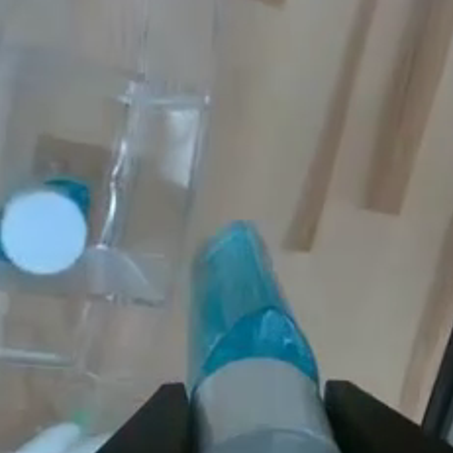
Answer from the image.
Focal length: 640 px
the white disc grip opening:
22 millimeters
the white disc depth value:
169 millimeters
